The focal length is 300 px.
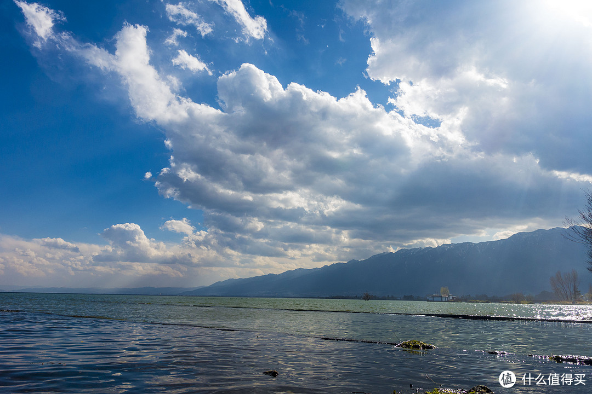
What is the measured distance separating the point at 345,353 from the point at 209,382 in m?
13.7

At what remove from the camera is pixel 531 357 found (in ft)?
83.9

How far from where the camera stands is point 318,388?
1471cm

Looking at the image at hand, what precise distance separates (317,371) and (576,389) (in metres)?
14.0

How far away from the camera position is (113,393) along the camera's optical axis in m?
13.2

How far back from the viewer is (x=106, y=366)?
18156 millimetres

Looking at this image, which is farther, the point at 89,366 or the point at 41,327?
the point at 41,327

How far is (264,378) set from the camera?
639 inches

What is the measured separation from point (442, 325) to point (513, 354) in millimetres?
32964

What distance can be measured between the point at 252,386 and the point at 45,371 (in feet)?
39.3

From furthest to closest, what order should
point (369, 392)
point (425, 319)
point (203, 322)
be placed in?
point (425, 319), point (203, 322), point (369, 392)

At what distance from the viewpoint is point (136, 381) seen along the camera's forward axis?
15.3m

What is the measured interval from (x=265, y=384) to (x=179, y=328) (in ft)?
105

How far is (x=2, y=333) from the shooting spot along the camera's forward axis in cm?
3114

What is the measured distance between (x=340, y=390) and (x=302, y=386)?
188 centimetres

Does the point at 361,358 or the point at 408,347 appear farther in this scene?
the point at 408,347

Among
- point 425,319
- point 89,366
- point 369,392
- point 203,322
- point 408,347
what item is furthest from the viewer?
point 425,319

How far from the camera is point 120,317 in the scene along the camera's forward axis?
5941 centimetres

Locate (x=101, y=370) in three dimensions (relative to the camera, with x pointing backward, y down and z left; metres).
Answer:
(-17.19, 10.04, 11.24)

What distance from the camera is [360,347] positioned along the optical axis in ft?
94.0

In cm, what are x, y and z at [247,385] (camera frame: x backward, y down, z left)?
(-1481, 939, 241)

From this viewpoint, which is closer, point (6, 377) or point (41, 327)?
point (6, 377)

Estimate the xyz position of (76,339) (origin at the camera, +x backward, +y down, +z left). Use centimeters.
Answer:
(-2883, 1381, 2124)
